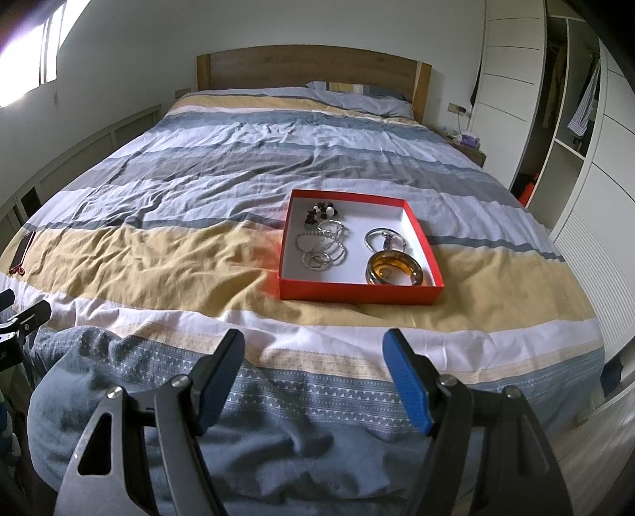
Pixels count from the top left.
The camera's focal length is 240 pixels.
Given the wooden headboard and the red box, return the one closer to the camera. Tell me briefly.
The closer one is the red box.

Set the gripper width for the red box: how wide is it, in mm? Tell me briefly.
Looks like 220 millimetres.

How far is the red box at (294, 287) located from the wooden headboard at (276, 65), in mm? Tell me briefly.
~1922 millimetres

